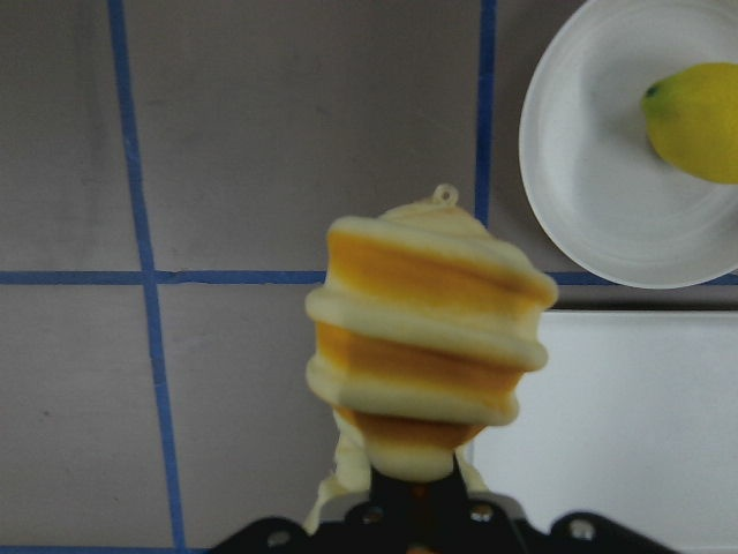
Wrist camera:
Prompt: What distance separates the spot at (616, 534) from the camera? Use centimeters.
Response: 10.4 cm

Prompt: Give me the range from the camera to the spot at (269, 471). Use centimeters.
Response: 42.9 cm

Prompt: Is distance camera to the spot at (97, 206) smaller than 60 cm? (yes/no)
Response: yes

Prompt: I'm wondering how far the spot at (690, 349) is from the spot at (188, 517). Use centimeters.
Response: 41.6 cm

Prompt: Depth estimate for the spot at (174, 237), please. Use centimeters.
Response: 37.8 cm

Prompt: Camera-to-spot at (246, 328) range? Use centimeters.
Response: 39.6 cm

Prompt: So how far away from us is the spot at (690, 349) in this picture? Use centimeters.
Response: 39.4 cm

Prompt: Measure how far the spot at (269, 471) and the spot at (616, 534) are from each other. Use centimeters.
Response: 36.6 cm

